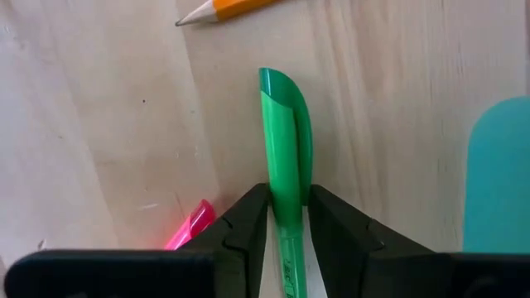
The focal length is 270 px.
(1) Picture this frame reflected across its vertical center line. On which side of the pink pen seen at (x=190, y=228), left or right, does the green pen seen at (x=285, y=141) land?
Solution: left
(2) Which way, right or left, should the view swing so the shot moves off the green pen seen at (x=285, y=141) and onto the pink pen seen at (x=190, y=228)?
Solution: left
